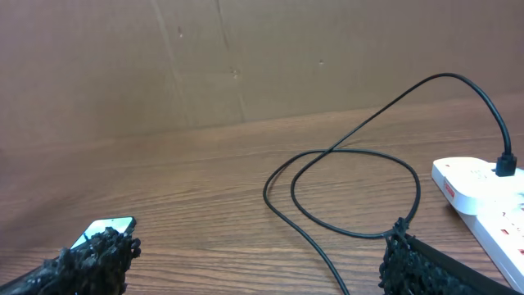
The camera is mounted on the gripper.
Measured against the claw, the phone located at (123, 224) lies left.
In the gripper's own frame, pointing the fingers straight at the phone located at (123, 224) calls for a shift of 20.3 cm left and 19.5 cm down.
